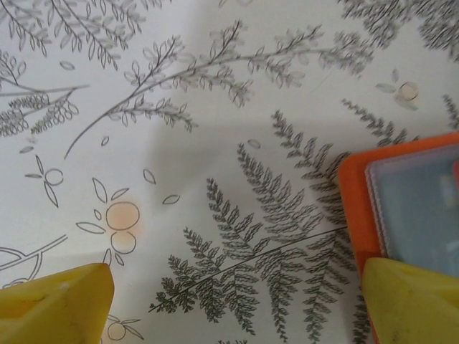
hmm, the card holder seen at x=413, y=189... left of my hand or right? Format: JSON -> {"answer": "right"}
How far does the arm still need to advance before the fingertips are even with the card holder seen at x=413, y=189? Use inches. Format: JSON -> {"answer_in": 0.7}
